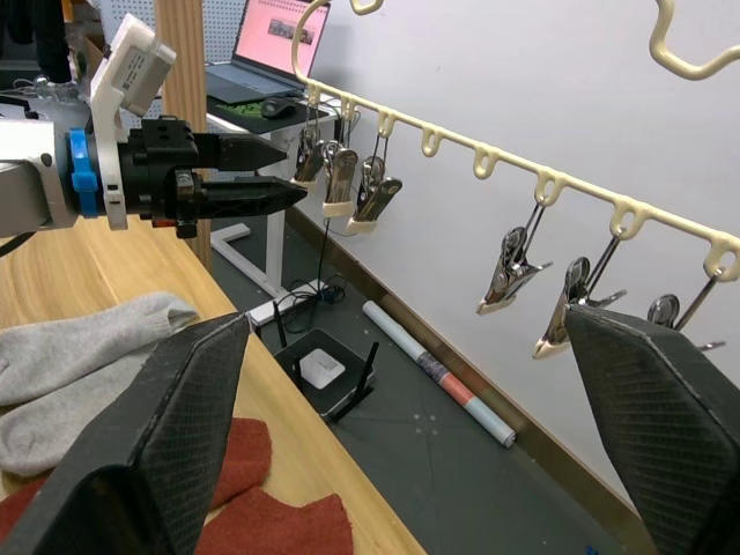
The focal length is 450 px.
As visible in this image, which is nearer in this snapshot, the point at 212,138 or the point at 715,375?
the point at 715,375

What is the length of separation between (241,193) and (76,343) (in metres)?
0.240

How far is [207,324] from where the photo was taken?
9.2 centimetres

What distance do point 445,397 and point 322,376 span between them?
33.7cm

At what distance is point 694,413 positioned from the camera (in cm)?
6.4

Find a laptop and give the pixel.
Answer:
(260, 45)

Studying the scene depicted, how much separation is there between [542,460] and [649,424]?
1.147m

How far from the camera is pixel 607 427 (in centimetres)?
8.8

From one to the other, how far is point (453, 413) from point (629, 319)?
1.145m

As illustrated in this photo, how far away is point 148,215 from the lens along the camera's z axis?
0.284 meters

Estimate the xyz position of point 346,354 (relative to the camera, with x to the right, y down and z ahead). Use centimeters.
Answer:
(-6.6, 21.8, 121.5)

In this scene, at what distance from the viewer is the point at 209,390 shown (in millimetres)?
80

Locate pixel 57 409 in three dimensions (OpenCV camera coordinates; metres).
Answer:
(-0.240, 0.105, 0.342)

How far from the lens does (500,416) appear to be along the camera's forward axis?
1150 millimetres

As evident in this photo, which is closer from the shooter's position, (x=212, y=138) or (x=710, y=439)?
(x=710, y=439)

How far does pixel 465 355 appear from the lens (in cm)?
128.0

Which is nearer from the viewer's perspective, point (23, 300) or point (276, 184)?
point (276, 184)

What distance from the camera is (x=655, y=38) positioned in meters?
0.160
